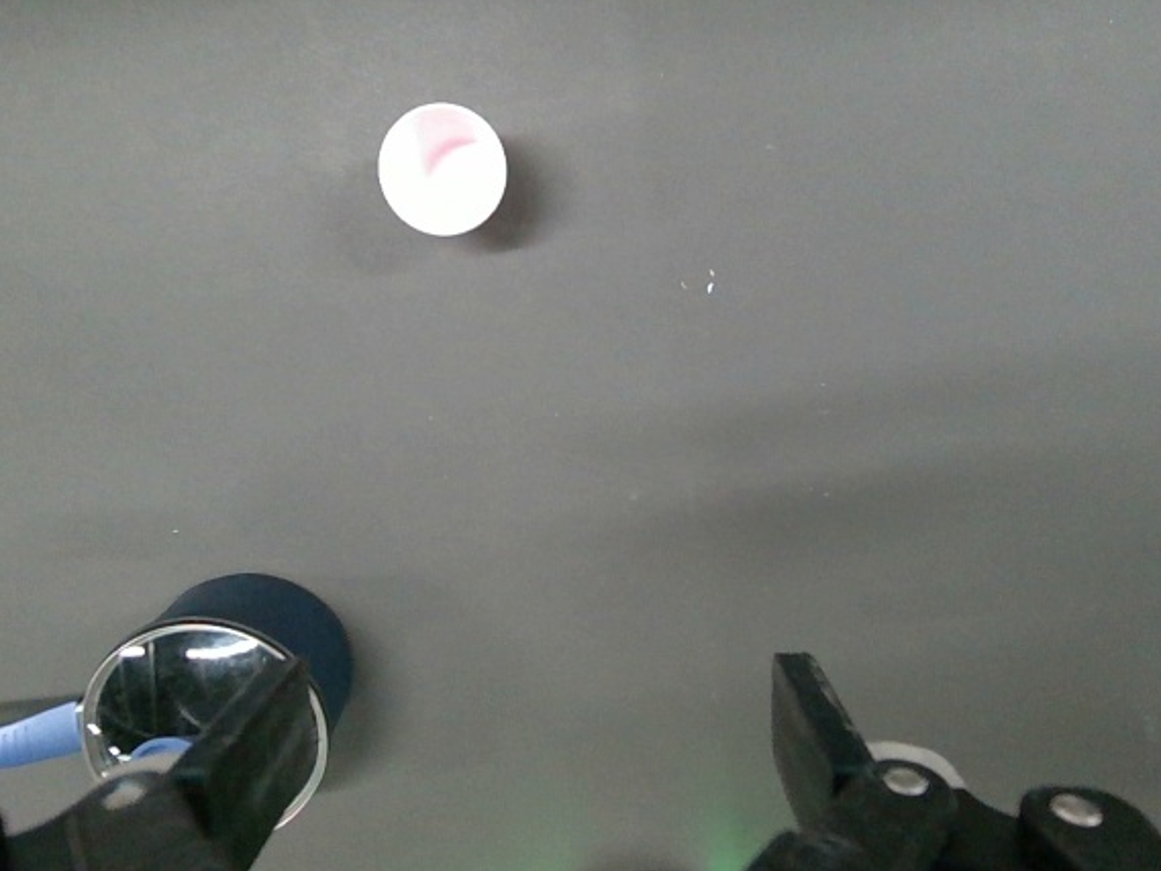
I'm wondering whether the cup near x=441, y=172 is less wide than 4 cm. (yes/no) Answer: no
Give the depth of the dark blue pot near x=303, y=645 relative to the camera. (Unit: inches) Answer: Roughly 23.0 in.
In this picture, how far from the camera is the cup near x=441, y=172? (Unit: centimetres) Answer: Looks like 51.4 cm.
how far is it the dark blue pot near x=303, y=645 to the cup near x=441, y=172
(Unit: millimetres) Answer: They're about 357 mm apart.
